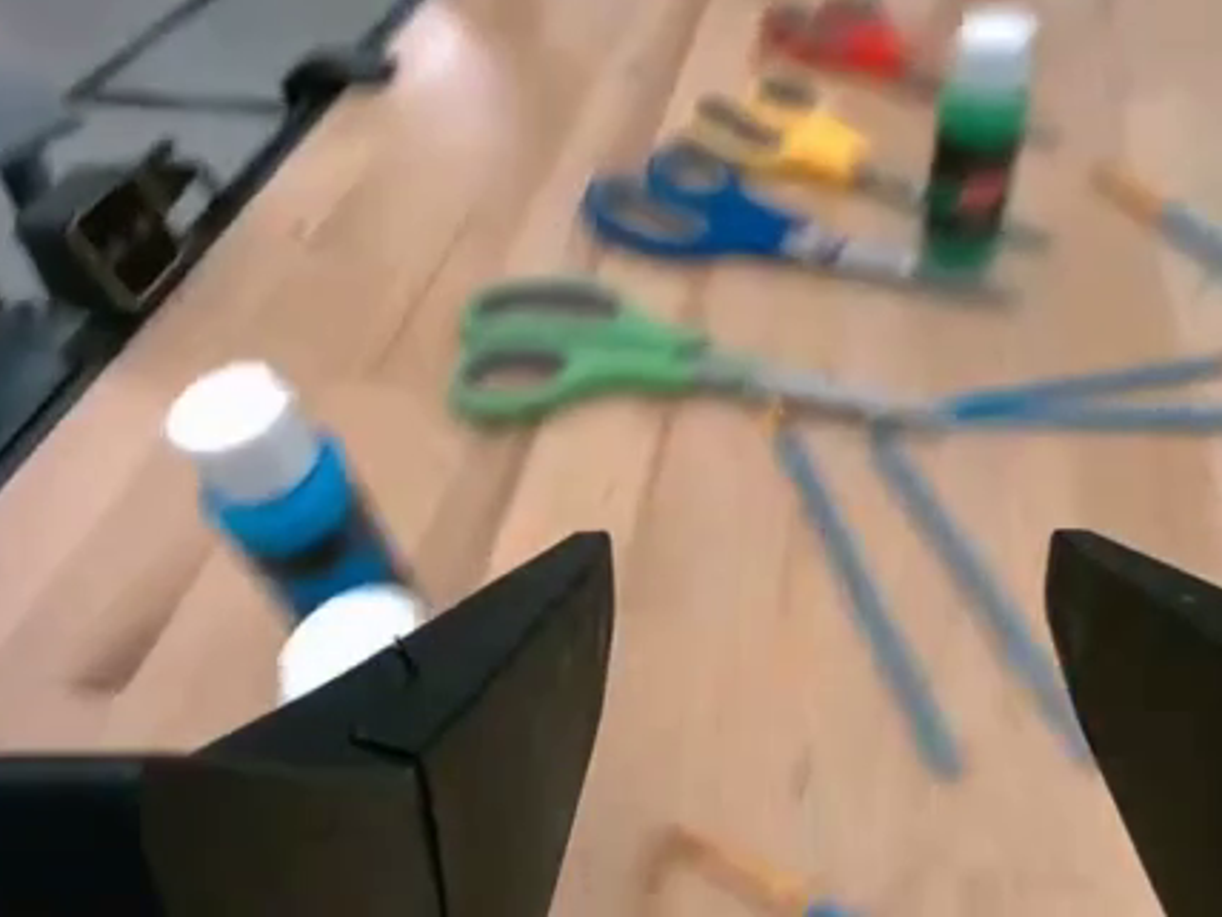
Q1. The bottle seen at (983, 92): how long? (in mm) Number only.
A1. 104

Q2. how wide the bottle seen at (983, 92) is? (in mm) Number only.
A2. 32

Q3. Which one is closer up, the cap seen at (235, 427) or the bottle seen at (983, 92)?
A3. cap

